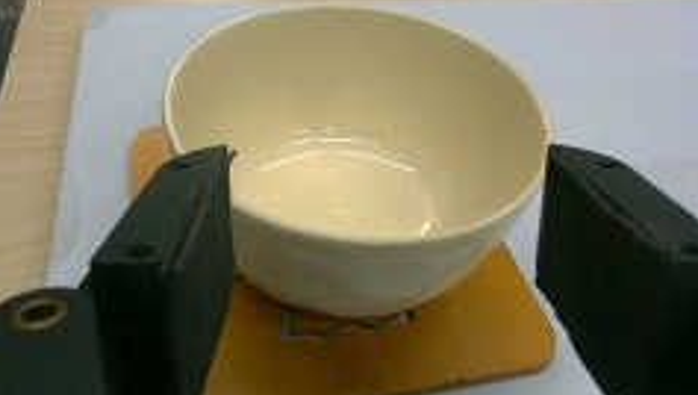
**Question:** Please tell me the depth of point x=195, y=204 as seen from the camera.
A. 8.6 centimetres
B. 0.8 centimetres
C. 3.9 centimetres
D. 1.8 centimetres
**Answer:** A

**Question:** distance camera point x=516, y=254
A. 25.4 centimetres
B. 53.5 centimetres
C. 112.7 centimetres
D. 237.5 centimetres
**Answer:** A

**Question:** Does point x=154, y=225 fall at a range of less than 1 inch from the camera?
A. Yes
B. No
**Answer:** B

